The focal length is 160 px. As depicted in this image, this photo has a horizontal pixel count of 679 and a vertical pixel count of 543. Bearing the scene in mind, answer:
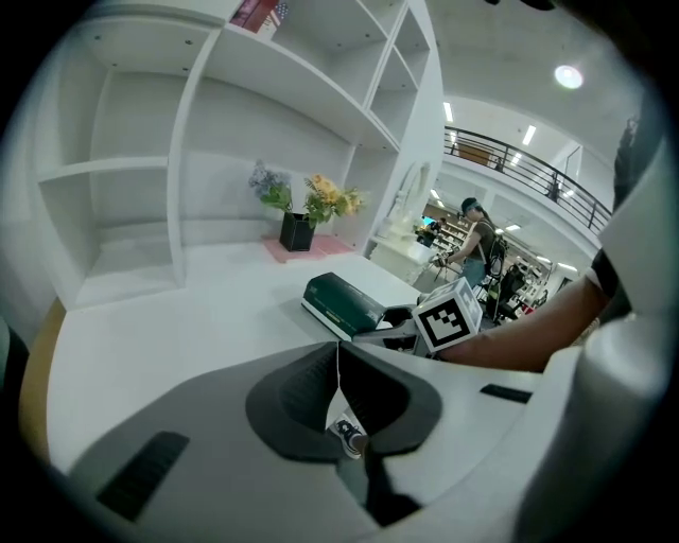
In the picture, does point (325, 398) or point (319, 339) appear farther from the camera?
point (319, 339)

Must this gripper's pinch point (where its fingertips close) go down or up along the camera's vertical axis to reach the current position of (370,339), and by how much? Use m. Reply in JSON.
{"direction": "down", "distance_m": 0.062}

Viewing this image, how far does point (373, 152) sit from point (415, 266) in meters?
0.818

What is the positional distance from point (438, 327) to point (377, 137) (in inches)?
25.80

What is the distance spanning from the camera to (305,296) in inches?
13.09

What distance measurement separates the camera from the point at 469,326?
15.3 cm

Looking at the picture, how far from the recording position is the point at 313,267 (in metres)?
0.529

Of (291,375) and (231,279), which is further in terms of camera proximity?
(231,279)

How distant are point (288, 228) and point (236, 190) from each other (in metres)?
0.224

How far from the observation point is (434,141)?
1.336 meters

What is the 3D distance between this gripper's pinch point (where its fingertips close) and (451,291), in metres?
0.146

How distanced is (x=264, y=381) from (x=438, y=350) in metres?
0.221

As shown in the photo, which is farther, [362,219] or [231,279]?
[362,219]

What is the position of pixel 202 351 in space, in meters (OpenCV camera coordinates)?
(-0.207, 0.129, 0.186)

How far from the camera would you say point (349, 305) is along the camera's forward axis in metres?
0.292

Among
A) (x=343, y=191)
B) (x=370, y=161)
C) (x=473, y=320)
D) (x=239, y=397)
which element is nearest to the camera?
(x=239, y=397)

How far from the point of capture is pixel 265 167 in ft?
1.586

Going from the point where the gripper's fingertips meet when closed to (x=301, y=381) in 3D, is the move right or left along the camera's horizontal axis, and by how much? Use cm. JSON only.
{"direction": "left", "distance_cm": 2.5}

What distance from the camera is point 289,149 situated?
502mm

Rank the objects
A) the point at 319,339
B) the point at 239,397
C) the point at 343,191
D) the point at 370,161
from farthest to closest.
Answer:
the point at 370,161, the point at 343,191, the point at 319,339, the point at 239,397

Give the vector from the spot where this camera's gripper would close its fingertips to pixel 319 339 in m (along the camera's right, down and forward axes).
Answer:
(-0.042, 0.087, 0.184)

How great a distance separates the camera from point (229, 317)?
262mm

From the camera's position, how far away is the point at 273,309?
32.2 centimetres

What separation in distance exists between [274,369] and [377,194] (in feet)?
2.475

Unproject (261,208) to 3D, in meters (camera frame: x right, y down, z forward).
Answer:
(-0.286, -0.226, 0.554)

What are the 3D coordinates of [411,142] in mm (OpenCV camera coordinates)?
(590, -1003, 1019)

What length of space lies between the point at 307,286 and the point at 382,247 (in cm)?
105.3
